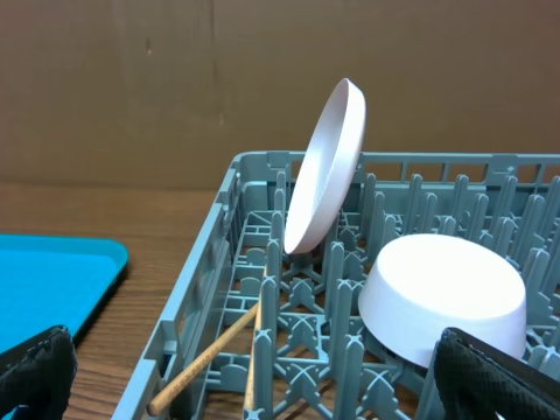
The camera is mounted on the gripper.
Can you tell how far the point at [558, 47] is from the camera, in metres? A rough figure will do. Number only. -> 0.51
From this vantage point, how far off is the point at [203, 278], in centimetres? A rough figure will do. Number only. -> 29
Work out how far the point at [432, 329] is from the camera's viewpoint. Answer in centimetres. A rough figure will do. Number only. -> 25
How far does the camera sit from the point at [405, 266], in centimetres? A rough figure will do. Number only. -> 28
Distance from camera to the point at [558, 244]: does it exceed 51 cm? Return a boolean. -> False
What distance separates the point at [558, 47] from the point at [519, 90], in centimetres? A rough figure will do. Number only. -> 6
